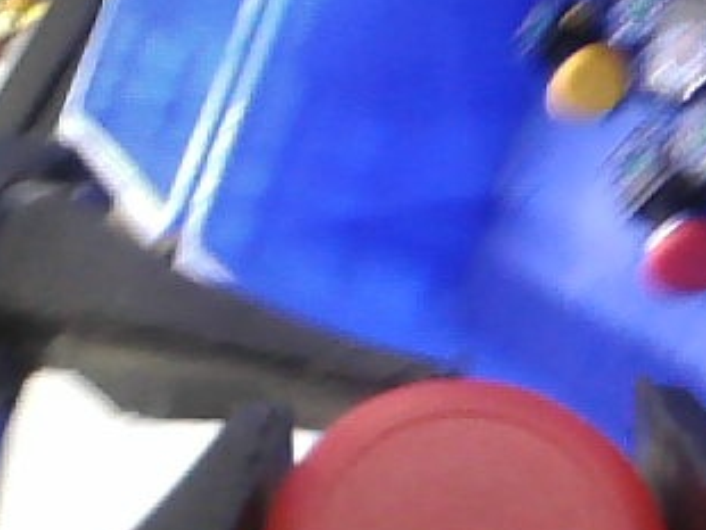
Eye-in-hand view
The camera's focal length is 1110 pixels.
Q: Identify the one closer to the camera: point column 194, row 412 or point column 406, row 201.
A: point column 194, row 412
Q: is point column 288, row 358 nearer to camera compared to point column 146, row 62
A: yep
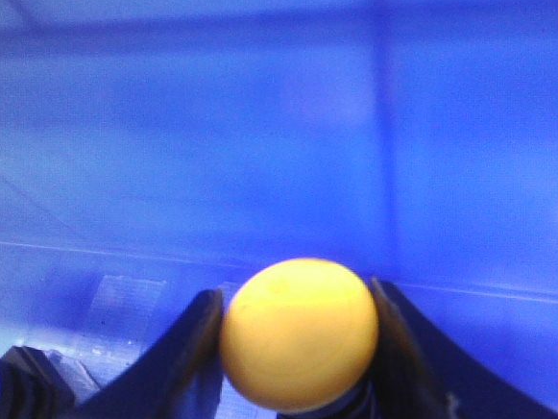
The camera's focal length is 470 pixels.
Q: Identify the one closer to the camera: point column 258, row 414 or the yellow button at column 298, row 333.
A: the yellow button at column 298, row 333
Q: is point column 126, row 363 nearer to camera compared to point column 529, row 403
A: nope
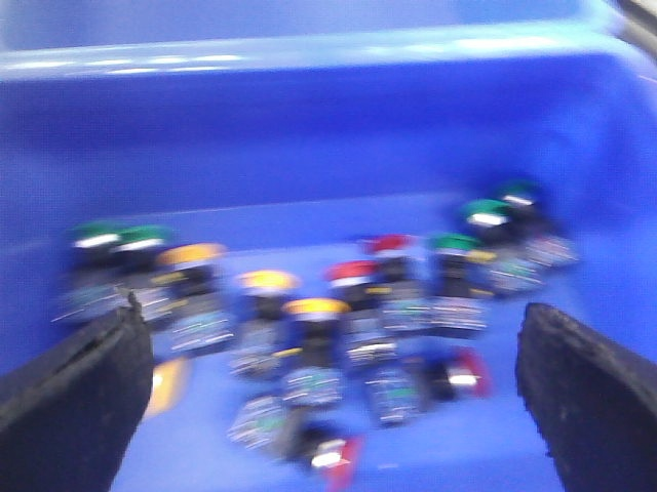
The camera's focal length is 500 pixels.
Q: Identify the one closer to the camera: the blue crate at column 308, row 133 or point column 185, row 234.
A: the blue crate at column 308, row 133
